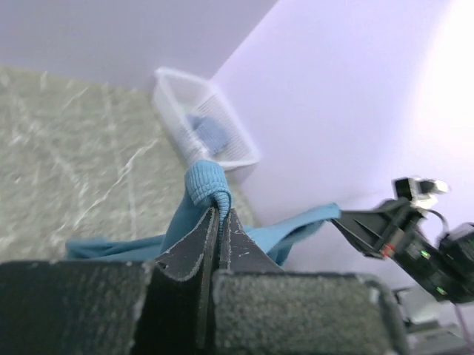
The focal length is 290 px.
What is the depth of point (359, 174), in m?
0.776
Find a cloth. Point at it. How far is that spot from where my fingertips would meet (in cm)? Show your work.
Where the fingertips would meet: at (224, 213), depth ≈ 14.9 cm
Cloth: at (212, 134), depth ≈ 91.5 cm
Ahead = object depth - fingertip depth = 91.5 - 14.9 = 76.6 cm
Right of the fingertips ≈ -6.6 cm
Down from the fingertips ≈ -15.8 cm
Total distance = sqrt(ahead^2 + right^2 + down^2) = sqrt(76.6^2 + (-6.6)^2 + (-15.8)^2) = 78.5 cm
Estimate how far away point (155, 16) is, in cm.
69.3
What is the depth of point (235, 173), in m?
1.004
